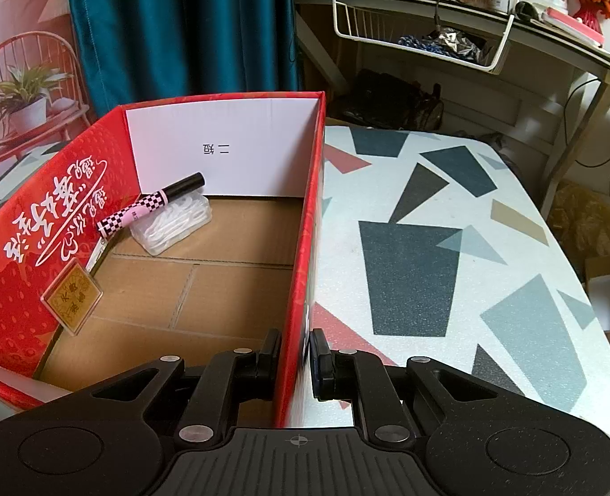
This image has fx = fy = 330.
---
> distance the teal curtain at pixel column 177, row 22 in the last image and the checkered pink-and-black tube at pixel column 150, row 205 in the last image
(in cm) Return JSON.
{"estimate_cm": 40.5}
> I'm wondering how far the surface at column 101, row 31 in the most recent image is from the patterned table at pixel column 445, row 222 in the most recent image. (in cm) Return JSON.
{"estimate_cm": 65.7}
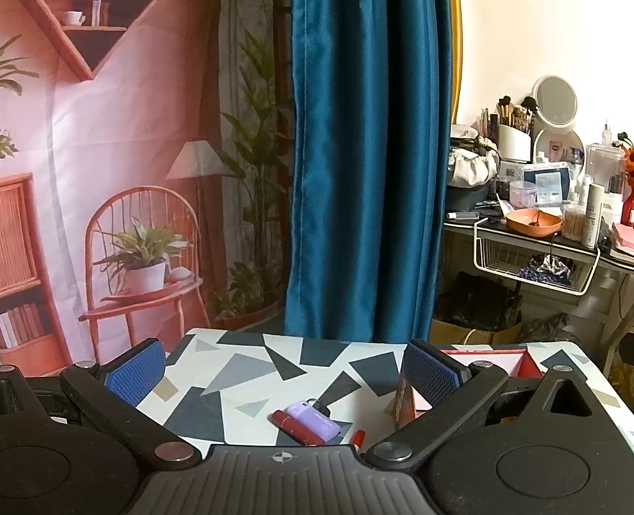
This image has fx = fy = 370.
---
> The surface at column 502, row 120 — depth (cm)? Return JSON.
{"estimate_cm": 117.8}
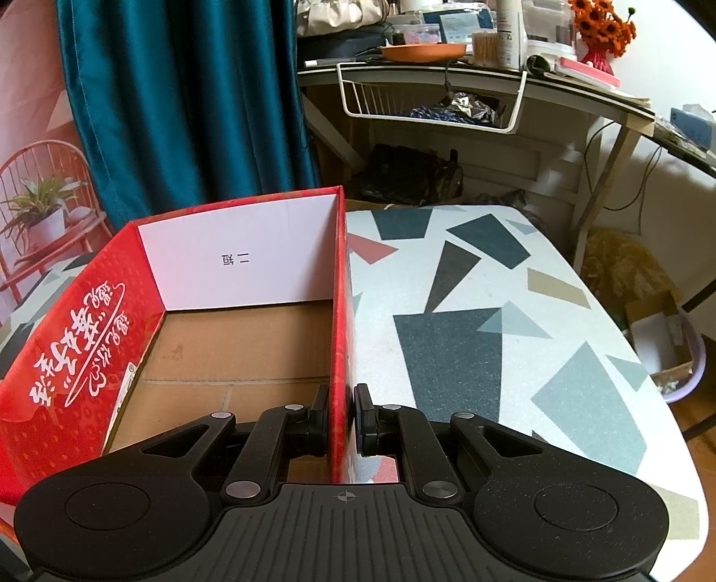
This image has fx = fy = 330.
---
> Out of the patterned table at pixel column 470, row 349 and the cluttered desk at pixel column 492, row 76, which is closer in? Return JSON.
{"estimate": "patterned table"}
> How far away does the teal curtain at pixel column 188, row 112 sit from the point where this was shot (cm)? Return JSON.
{"estimate_cm": 46.5}
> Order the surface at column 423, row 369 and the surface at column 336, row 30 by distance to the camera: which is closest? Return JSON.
{"estimate": "surface at column 423, row 369"}
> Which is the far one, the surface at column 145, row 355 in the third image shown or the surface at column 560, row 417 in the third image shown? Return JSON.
{"estimate": "surface at column 145, row 355 in the third image shown"}
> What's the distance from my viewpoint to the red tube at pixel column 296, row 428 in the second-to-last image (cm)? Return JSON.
{"estimate_cm": 54.2}
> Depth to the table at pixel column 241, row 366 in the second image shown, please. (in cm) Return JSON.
{"estimate_cm": 73.1}
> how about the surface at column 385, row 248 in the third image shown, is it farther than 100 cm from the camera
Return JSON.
{"estimate": false}
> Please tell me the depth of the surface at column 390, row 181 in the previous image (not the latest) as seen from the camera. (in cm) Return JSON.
{"estimate_cm": 79.6}
